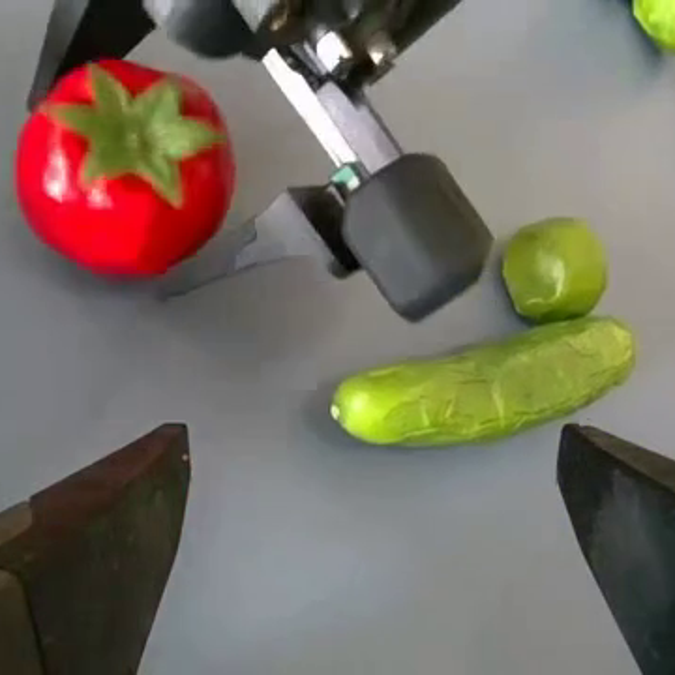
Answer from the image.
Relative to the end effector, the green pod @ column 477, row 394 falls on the right.
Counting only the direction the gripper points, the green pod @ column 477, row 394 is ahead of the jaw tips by 113 mm.
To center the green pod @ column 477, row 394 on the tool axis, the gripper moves 48 mm right and 41 mm down.
